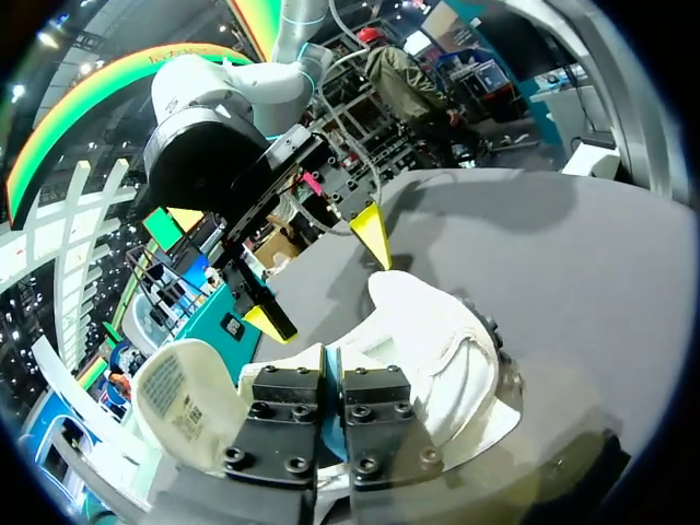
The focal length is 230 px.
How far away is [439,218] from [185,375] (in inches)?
15.34

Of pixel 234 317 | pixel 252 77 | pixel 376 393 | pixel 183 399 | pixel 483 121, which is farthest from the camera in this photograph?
pixel 483 121

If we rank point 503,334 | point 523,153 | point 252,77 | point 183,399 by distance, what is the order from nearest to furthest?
point 183,399 → point 503,334 → point 252,77 → point 523,153

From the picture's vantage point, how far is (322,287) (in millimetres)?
488

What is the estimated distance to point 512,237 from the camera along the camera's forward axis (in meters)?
0.20

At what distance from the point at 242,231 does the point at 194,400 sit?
0.13 meters

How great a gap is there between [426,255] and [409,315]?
0.24 m

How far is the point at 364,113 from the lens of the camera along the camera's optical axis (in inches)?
80.61

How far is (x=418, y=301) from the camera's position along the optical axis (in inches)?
3.58

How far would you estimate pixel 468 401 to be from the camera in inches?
2.88

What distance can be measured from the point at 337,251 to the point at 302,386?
54.0 centimetres

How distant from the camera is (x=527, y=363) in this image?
108mm

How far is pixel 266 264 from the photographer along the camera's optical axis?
323.1 cm

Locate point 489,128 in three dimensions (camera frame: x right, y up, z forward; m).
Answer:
(2.417, 2.185, 2.757)

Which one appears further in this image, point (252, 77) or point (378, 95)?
point (378, 95)

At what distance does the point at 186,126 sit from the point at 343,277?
387 millimetres

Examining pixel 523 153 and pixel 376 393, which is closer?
pixel 376 393

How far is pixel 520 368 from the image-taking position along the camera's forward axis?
0.11 meters

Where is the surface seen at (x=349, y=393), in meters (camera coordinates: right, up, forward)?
(0.003, -0.045, 0.071)

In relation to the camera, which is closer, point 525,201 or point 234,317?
point 525,201

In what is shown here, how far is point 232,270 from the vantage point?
6.63 inches

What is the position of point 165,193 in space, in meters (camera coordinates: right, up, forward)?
(-0.106, 0.041, 0.105)

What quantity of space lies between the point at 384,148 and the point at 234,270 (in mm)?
2397
